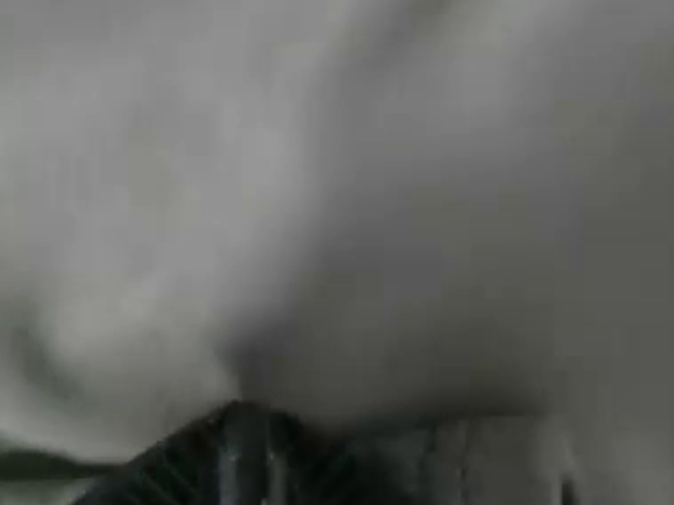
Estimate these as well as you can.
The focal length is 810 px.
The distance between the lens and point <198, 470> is 11 cm.
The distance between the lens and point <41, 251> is 13 cm.
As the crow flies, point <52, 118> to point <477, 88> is 6 cm.
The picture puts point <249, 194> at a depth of 12 cm.
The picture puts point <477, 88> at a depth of 11 cm.
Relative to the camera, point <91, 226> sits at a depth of 13 cm.
